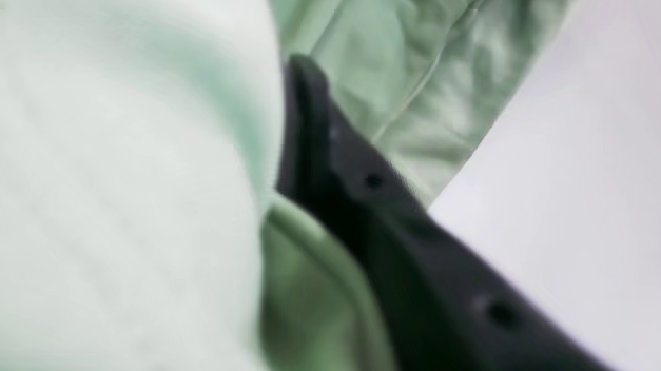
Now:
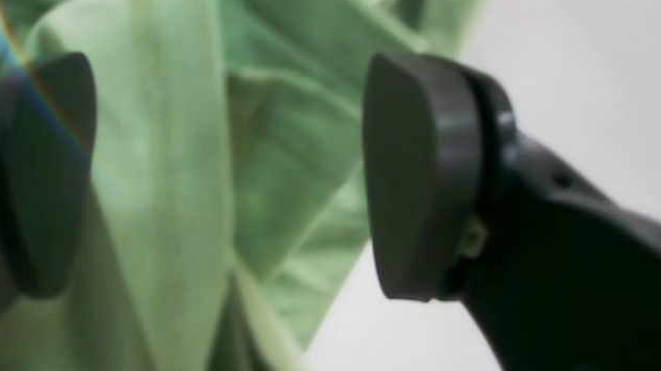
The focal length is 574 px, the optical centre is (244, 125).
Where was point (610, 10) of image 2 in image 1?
out of view
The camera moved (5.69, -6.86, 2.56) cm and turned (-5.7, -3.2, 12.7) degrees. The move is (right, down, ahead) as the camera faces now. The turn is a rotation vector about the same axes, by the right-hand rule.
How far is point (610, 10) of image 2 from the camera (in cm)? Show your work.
Same point in image 1: out of view, so can't triangulate
Depth by eye ≈ 21.5 cm
